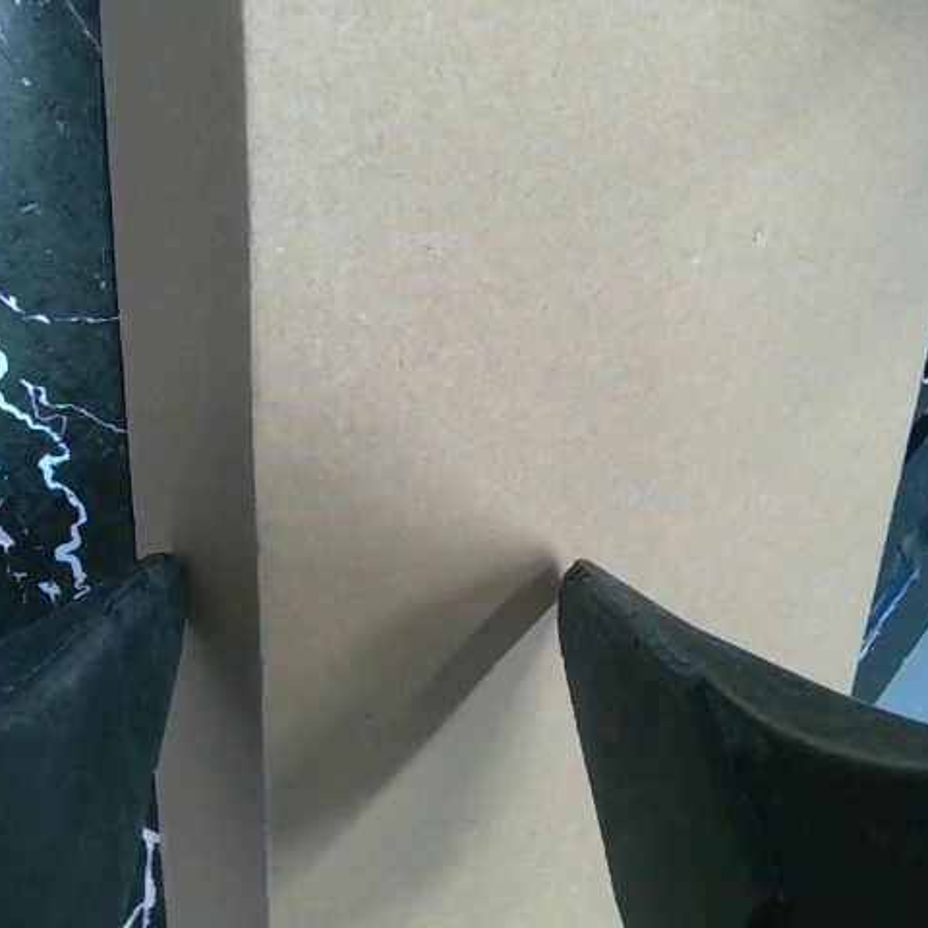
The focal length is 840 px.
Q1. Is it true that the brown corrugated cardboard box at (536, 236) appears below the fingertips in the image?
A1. no

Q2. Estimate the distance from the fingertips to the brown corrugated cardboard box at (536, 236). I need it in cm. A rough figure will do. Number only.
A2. 6

